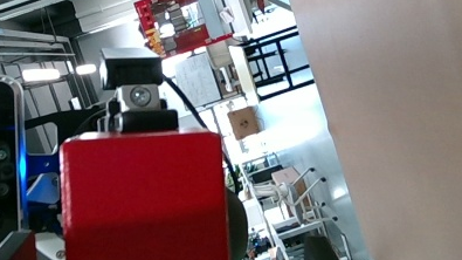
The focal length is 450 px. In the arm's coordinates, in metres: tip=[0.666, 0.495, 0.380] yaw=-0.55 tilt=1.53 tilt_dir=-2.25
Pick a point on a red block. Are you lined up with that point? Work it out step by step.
Red block: at (143, 195)
Going straight down, the gripper lands at: (174, 245)
Error right in the image ≈ -0.020 m
Error up in the image ≈ -0.008 m (as if seen from straight overhead; perspective puts the point's pixel above the landing spot)
Image right, in the arm's axes = (cos(yaw), sin(yaw)) = (cos(-0.55), sin(-0.55)) = (0.853, -0.523)
Image up, in the arm's axes = (-sin(yaw), cos(yaw)) = (0.523, 0.853)
Move = error right × image right + error up × image up = -0.020 × (0.853, -0.523) + (-0.008) × (0.523, 0.853) = (-0.021, 0.004) m
New position = tip + move = (0.666, 0.495) + (-0.021, 0.004) = (0.645, 0.499) m
Length of the move = √((-0.021)² + 0.004²) = 0.021 m
Lined up (within 0.02 m)? 0.021 ≥ 0.02, so no
